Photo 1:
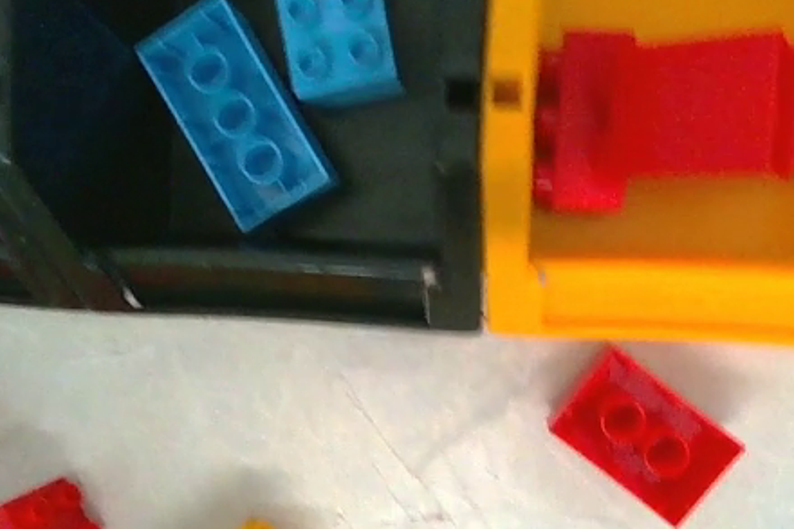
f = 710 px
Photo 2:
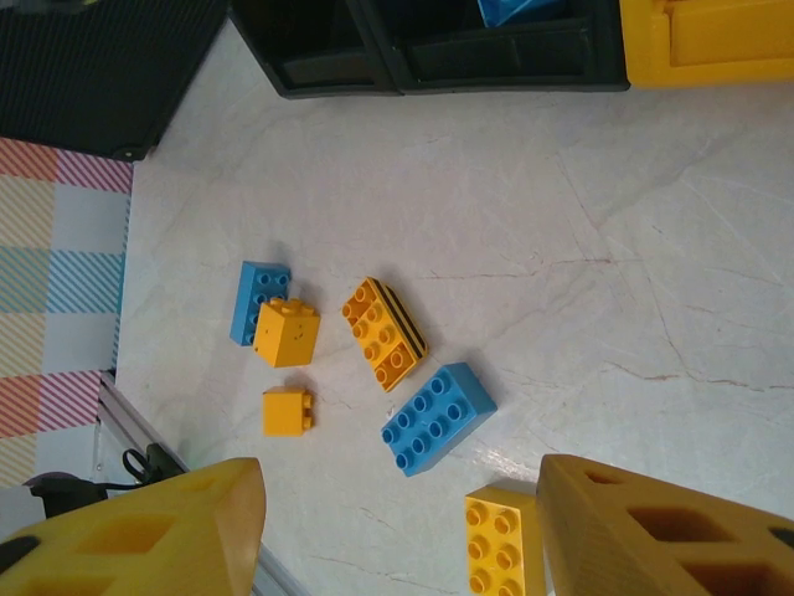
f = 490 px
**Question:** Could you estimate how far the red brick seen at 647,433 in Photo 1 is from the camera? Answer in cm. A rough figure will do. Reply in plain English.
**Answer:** 21 centimetres or so.

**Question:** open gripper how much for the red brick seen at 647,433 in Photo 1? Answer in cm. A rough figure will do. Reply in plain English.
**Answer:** Looks like 3 centimetres.

